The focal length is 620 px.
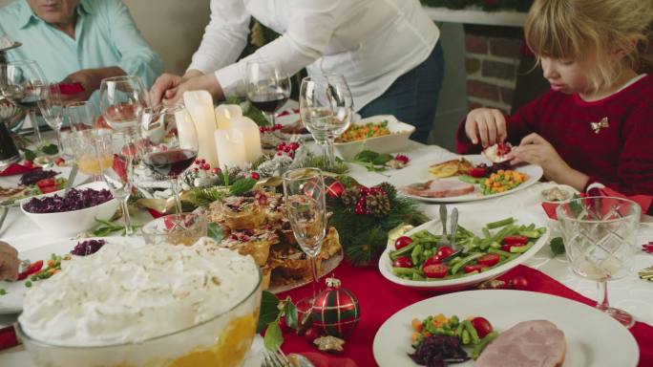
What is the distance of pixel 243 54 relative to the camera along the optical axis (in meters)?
4.25

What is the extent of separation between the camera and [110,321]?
0.56 metres

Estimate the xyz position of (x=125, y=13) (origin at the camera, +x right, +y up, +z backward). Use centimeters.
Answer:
(-113, 96, -352)

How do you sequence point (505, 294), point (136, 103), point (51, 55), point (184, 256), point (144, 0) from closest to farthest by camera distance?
point (184, 256) → point (505, 294) → point (136, 103) → point (51, 55) → point (144, 0)

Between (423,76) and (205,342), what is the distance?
6.39ft

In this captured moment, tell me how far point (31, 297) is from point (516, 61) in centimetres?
328

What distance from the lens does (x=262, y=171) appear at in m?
1.45

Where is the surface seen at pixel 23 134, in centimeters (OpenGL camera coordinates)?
(-120, 19, -247)

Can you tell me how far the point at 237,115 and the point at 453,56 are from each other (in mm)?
2795

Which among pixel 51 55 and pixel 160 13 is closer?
pixel 51 55

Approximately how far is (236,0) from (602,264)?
218 cm

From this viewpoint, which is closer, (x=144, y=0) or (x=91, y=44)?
(x=91, y=44)

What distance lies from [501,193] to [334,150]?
1.77 ft

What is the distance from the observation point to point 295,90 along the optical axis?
4176mm

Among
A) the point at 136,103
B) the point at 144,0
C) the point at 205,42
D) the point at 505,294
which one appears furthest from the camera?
the point at 144,0

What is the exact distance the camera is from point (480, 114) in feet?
6.07

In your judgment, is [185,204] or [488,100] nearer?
[185,204]

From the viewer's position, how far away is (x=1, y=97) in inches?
81.9

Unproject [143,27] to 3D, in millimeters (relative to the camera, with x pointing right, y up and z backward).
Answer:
(-1267, 1081, -4316)

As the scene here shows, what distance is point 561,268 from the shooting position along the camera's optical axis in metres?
1.05

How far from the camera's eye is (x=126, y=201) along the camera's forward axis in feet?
4.44

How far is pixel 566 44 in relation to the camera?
163 cm

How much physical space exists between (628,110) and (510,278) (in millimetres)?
894
